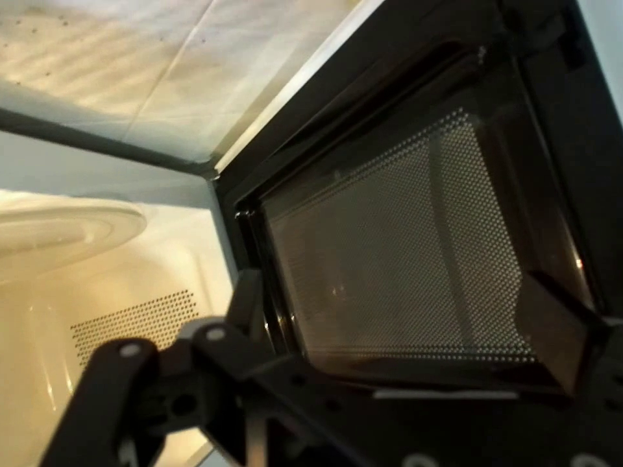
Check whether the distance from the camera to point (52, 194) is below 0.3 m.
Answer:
yes
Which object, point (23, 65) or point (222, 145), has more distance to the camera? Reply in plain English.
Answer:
Point (222, 145), by depth.
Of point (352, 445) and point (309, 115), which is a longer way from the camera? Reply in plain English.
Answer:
It would be point (309, 115).
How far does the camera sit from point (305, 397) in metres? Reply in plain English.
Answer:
Point (305, 397) sits about 0.086 m away.
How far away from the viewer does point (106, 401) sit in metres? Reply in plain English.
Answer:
About 0.090 m from the camera.
